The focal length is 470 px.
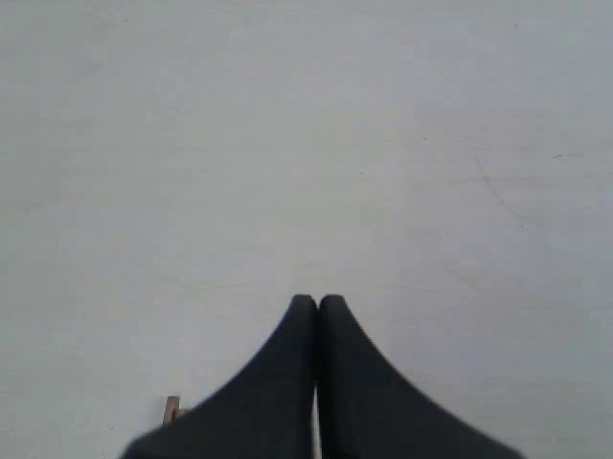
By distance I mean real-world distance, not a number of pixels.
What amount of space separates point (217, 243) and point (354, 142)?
0.108 metres

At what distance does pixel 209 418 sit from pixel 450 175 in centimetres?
25.6

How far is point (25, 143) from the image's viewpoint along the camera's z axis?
1.020 ft

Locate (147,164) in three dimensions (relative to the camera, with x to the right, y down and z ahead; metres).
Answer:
(-0.100, -0.029, 0.302)

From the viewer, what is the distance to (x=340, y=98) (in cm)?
31.8

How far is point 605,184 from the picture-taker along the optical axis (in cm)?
28.8

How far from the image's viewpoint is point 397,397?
0.072m

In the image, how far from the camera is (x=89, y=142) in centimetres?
31.0

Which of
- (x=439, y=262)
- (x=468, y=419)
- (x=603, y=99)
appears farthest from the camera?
(x=603, y=99)

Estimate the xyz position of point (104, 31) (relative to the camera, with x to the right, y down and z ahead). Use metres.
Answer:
(-0.147, -0.132, 0.348)

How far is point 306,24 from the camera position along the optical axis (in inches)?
13.58

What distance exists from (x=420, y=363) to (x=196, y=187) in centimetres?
16.5

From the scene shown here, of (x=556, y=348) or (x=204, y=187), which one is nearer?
(x=556, y=348)

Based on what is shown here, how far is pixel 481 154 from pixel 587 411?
0.152 m

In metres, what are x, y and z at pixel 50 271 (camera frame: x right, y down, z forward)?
(-0.147, 0.035, 0.275)

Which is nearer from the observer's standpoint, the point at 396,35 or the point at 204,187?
the point at 204,187

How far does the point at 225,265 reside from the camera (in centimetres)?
27.3

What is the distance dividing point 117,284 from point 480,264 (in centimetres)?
20.7

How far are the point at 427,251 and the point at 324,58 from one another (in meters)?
0.154

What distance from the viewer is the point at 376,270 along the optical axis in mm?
270

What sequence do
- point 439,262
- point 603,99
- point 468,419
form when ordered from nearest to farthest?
point 468,419 < point 439,262 < point 603,99

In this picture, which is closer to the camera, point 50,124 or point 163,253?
point 163,253

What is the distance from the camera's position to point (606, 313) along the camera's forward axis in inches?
10.16
